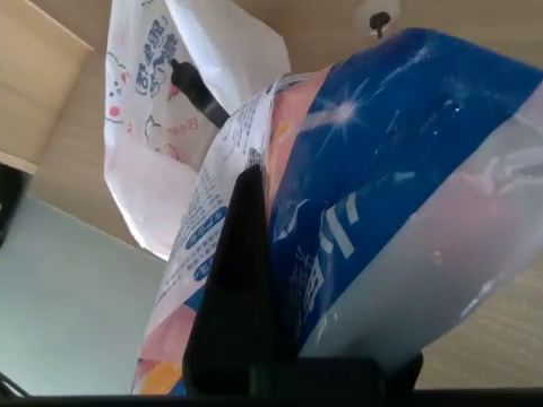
[request] Which is the more distant of the spot at (184, 112) and the spot at (93, 111)?
A: the spot at (184, 112) B: the spot at (93, 111)
[reply] B
[request] the depth at the spot at (209, 205)?
A: 6.6 cm B: 13.3 cm
[reply] B
[request] Measure the spot at (207, 66) to the spot at (184, 112), straight line.
A: 57.0 cm B: 13.6 cm C: 27.8 cm D: 116.9 cm
[reply] B
[request] Give me the depth of the spot at (207, 66).
A: 8.9 cm B: 18.8 cm C: 39.5 cm D: 4.2 cm
[reply] C
